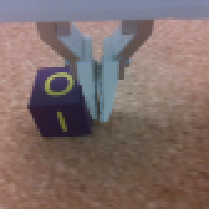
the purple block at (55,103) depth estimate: 7in.
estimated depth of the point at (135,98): 8in.
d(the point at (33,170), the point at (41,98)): 2in.
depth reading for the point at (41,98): 7in.
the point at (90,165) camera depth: 6in.
